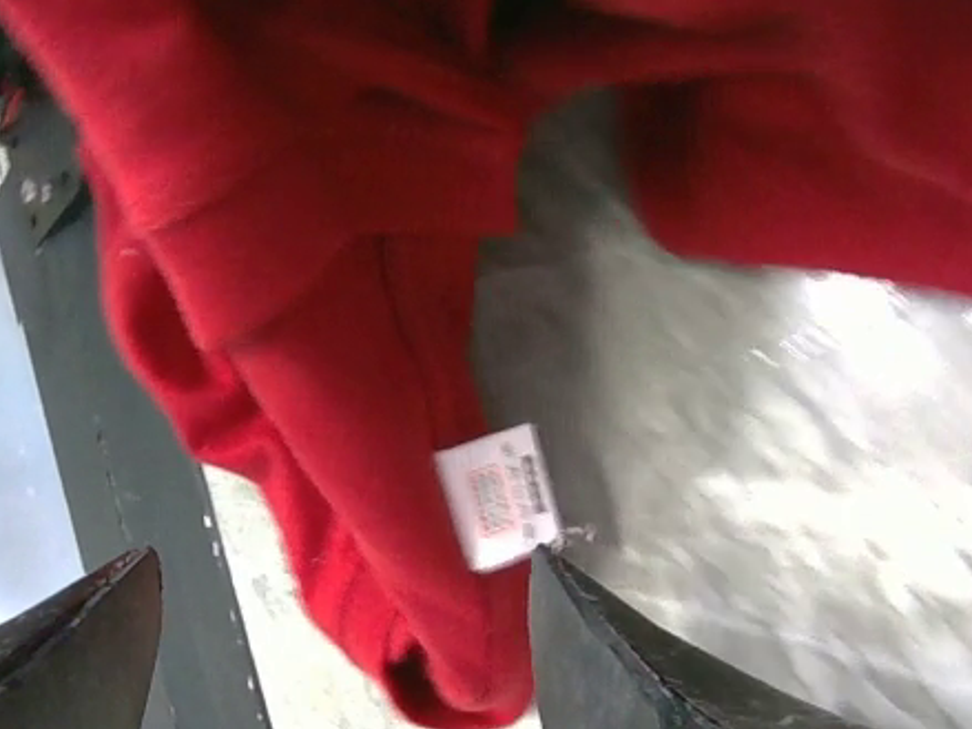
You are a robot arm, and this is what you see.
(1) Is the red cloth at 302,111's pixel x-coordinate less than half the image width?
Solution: Yes.
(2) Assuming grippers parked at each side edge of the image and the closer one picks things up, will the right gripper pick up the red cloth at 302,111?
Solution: No.
